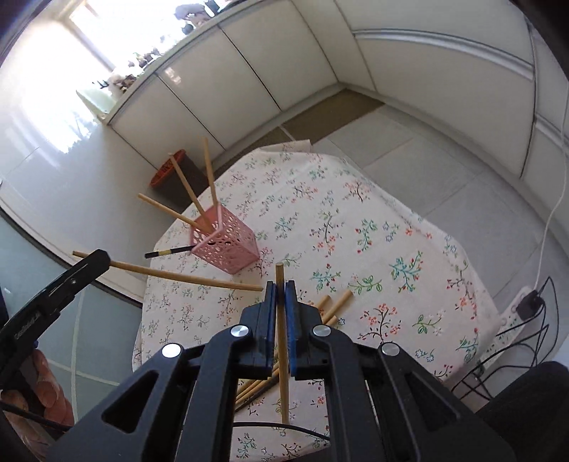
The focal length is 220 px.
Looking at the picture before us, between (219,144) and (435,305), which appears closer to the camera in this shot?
(435,305)

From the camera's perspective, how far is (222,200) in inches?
21.18

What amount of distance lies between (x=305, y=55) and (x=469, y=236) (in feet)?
3.828

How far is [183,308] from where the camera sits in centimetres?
41.8

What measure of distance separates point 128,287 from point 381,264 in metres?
0.644

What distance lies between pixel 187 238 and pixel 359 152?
0.685 meters

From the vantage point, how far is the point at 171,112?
3.136 ft

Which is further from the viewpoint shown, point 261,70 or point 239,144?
point 239,144

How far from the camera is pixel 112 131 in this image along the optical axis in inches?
34.17

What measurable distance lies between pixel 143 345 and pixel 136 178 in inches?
34.96

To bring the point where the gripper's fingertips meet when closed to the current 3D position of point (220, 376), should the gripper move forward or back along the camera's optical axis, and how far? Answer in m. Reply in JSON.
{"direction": "back", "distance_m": 0.075}

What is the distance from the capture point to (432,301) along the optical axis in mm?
202

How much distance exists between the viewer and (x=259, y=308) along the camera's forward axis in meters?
0.095

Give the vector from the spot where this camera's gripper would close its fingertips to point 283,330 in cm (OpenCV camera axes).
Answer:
(0.1, 1.9, -0.9)

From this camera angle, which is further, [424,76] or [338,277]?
[424,76]

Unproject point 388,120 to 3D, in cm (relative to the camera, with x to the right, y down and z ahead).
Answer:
(47.3, -50.6, 78.6)

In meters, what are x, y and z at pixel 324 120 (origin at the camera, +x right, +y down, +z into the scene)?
(0.227, -0.598, 1.019)

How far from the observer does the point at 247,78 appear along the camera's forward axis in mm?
946

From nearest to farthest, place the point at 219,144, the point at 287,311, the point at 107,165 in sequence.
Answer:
the point at 287,311, the point at 107,165, the point at 219,144

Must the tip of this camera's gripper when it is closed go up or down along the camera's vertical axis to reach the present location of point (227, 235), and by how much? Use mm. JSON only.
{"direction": "up", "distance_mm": 36}

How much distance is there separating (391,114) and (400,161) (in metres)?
0.341

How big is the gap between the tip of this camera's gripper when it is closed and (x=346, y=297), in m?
0.165

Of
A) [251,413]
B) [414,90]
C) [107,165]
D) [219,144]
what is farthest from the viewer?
[219,144]

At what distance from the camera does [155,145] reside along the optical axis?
1057 mm

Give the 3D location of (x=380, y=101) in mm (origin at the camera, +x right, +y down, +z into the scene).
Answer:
(506, -680, 883)

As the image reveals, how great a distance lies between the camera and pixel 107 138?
0.811 m

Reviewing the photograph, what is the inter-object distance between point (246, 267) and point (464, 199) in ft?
2.017
